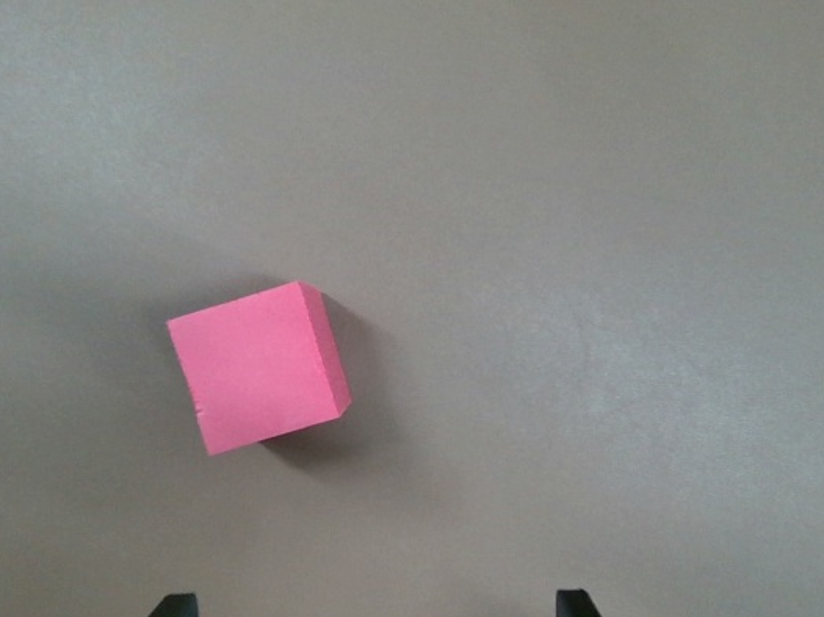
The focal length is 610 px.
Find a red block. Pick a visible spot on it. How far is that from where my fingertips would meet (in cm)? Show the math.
Where the fingertips would meet: at (378, 599), depth ≈ 16.4 cm
Red block: at (259, 367), depth ≈ 25.3 cm
Ahead = object depth − fingertip depth = 25.3 − 16.4 = 8.9 cm
Right of the fingertips ≈ -5.6 cm
Down from the fingertips ≈ -6.4 cm
Straight-line distance = √(ahead² + right² + down²) = √(8.9² + (-5.6)² + (-6.4)²) = 12.3 cm
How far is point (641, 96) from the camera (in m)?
0.302
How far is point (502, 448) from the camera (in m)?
0.317
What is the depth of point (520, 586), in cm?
32.2
